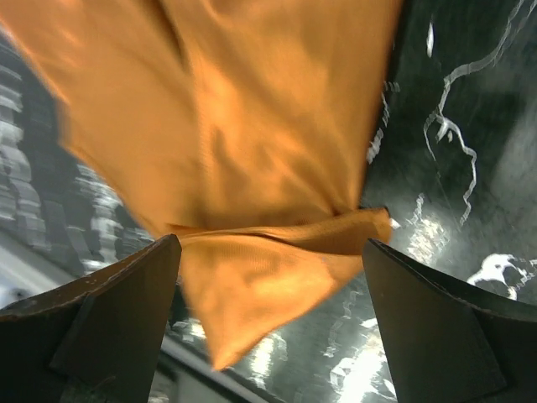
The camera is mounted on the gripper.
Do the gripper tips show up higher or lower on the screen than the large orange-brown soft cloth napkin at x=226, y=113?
Lower.

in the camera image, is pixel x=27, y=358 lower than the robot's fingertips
Yes.

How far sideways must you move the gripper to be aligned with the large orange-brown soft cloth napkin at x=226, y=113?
2.5cm left.

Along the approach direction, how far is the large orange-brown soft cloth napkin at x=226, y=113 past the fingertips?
8.7cm.

